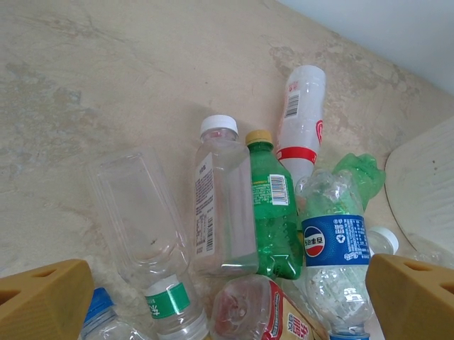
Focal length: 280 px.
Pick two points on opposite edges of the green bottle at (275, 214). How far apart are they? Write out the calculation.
Real size ≈ 15.4 cm
Opposite edges: (268, 133), (281, 277)
Size in the image = √((281 - 268)² + (277 - 133)²) = 145 px
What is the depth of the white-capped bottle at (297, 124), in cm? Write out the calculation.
Real size ≈ 5.3 cm
Opposite edges: (279, 123), (322, 126)
Size in the image = √((322 - 279)² + (126 - 123)²) = 43 px
Depth = focal length × real size / size in the image = 280 × 5.3 / 43 = 34.5 cm
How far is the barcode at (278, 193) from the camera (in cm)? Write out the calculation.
Real size ≈ 3.0 cm
Opposite edges: (277, 175), (280, 205)
Size in the image = √((280 - 277)² + (205 - 175)²) = 30 px
Depth = focal length × real size / size in the image = 280 × 3.0 / 30 = 28.0 cm
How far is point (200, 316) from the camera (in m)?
0.220
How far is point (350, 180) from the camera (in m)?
0.268
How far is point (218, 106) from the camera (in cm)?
36.0
